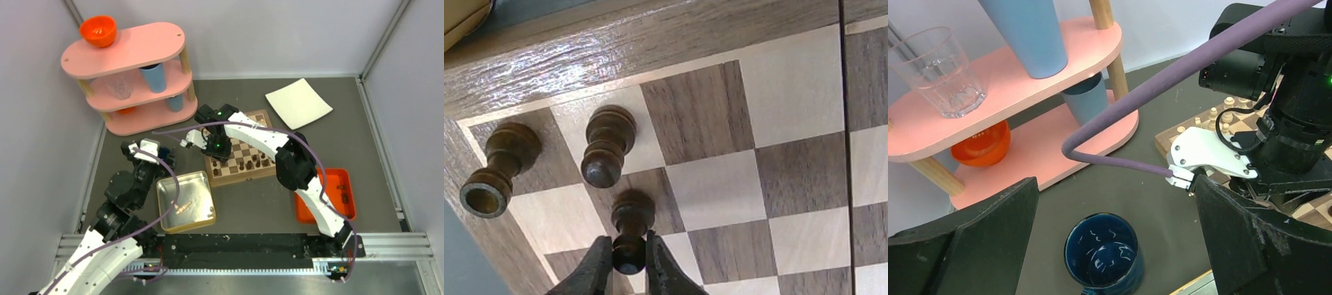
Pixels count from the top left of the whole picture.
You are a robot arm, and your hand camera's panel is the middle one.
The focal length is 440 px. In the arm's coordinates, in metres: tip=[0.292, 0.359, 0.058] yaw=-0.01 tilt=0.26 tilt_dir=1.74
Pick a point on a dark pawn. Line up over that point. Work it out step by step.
Dark pawn: at (632, 211)
Spot straight below the gripper: (631, 242)
Error right in the picture ≈ 0.000 m
Error up in the picture ≈ 0.007 m
Picture right, in the arm's axes = (cos(yaw), sin(yaw)) = (cos(-0.01), sin(-0.01)) = (1.000, -0.010)
Picture up, in the arm's axes = (-sin(yaw), cos(yaw)) = (0.010, 1.000)
Move = error right × picture right + error up × picture up = 0.000 × (1.000, -0.010) + 0.007 × (0.010, 1.000) = (0.000, 0.007) m
Goal = tip + move = (0.292, 0.359) + (0.000, 0.007) = (0.292, 0.366) m
Distance to move = √(0.000² + 0.007²) = 0.007 m
Lined up before the move (within 0.02 m)? 0.007 < 0.02, so yes
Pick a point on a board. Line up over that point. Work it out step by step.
Board: at (653, 10)
Spot straight below the gripper: (631, 242)
Error right in the picture ≈ 0.005 m
Error up in the picture ≈ 0.072 m
Picture right, in the arm's axes = (cos(yaw), sin(yaw)) = (cos(-0.01), sin(-0.01)) = (1.000, -0.010)
Picture up, in the arm's axes = (-sin(yaw), cos(yaw)) = (0.010, 1.000)
Move = error right × picture right + error up × picture up = 0.005 × (1.000, -0.010) + 0.072 × (0.010, 1.000) = (0.006, 0.072) m
Goal = tip + move = (0.292, 0.359) + (0.006, 0.072) = (0.298, 0.431) m
Distance to move = √(0.006² + 0.072²) = 0.072 m
Lined up before the move (within 0.02 m)? 0.072 ≥ 0.02, so no
